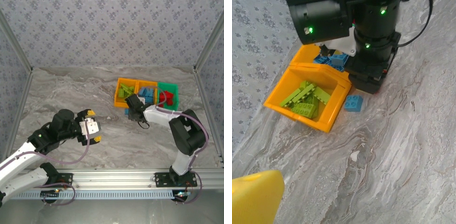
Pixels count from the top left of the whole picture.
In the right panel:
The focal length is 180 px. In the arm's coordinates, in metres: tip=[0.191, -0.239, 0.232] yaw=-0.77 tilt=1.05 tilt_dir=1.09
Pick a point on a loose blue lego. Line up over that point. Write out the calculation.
Loose blue lego: at (354, 103)
Where the gripper would land: (440, 206)
Error right in the picture: about -0.137 m
Error up in the picture: about 0.197 m
Picture right, in the arm's axes = (cos(yaw), sin(yaw)) = (cos(-0.77), sin(-0.77)) = (0.718, -0.696)
Picture up, in the arm's axes = (-sin(yaw), cos(yaw)) = (0.696, 0.718)
Move = error right * picture right + error up * picture up = -0.137 * (0.718, -0.696) + 0.197 * (0.696, 0.718) = (0.039, 0.237) m
Goal = tip + move = (0.191, -0.239) + (0.039, 0.237) = (0.230, -0.002) m
Distance to move = sqrt(0.039^2 + 0.237^2) = 0.240 m
Lined up already (within 0.02 m)? 0.240 >= 0.02, so no
